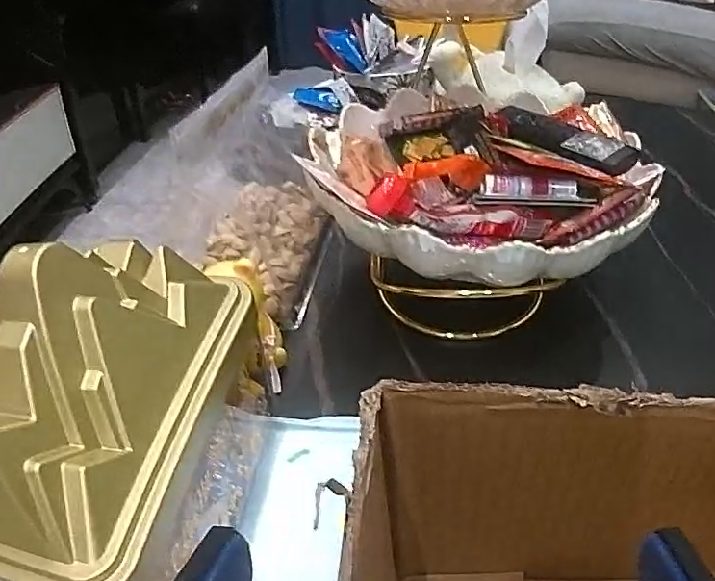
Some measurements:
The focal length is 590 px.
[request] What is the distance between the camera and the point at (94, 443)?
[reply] 23.6 centimeters
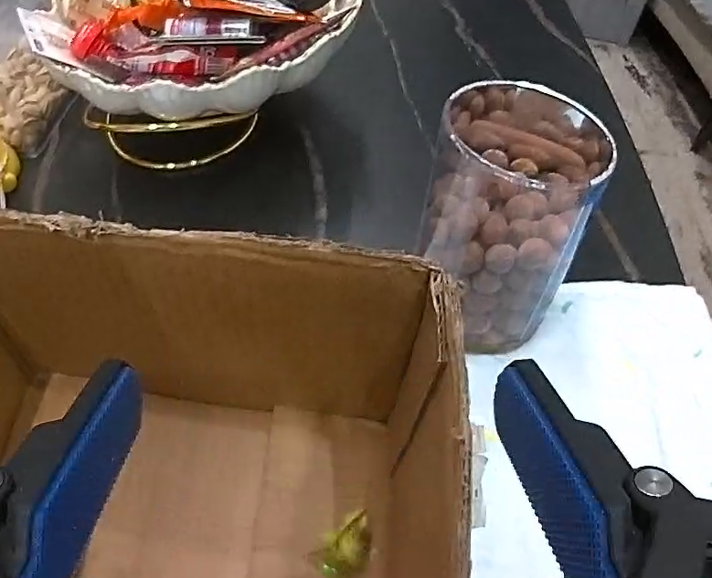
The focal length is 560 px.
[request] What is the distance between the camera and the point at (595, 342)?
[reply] 36.0 centimeters
